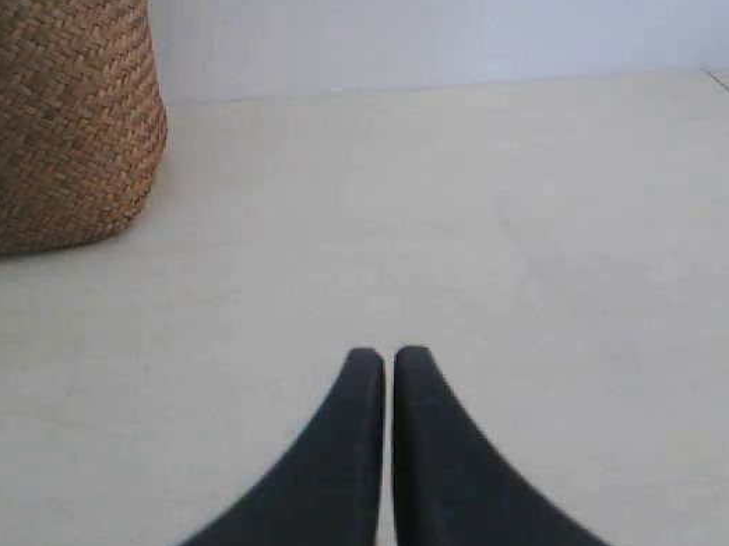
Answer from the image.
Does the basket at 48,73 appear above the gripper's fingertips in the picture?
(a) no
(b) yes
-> (b) yes
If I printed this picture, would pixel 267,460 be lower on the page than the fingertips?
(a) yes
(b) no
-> (a) yes
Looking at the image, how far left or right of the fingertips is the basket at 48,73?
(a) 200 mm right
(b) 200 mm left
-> (b) 200 mm left
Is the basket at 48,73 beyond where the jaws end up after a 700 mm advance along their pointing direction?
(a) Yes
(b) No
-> (b) No
